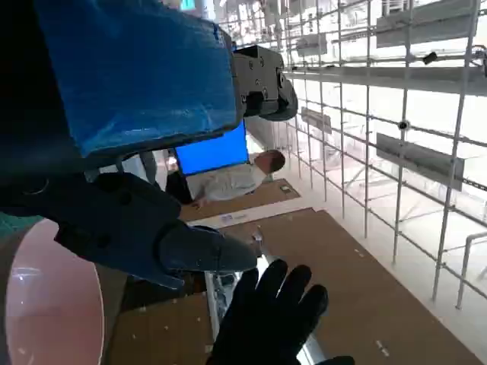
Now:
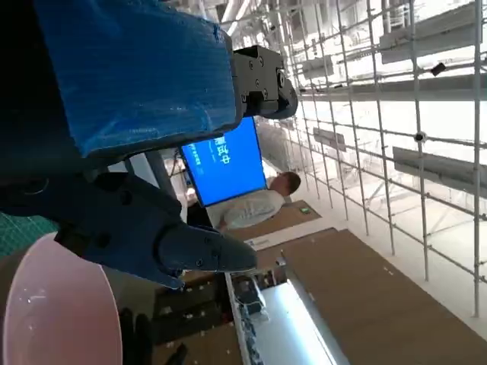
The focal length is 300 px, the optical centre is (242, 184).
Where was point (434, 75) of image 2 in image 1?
[425, 64]
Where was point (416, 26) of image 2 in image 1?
[414, 12]
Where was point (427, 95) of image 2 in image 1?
[416, 84]
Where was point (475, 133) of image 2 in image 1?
[456, 126]
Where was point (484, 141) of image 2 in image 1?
[463, 134]
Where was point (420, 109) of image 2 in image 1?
[407, 98]
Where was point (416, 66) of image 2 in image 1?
[409, 53]
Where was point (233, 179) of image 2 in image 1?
[215, 151]
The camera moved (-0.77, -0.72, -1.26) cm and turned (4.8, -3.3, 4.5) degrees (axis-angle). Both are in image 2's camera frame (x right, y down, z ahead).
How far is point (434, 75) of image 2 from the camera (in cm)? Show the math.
Same point in image 1: (425, 64)
Lens distortion: small
Without the rotation = (425, 64) rotated by (-4.8, 3.3, -4.5) degrees = (434, 74)
Disparity in y = 74 - 75 = -1 px, too small to triangulate
Depth by eye ≈ 252.2 cm
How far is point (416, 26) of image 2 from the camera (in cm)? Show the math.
Same point in image 1: (414, 12)
Lens distortion: small
Without the rotation = (414, 12) rotated by (-4.8, 3.3, -4.5) degrees = (416, 26)
Disparity in x = 416 - 416 = 0 px, too small to triangulate
Depth by eye ≈ 249.9 cm
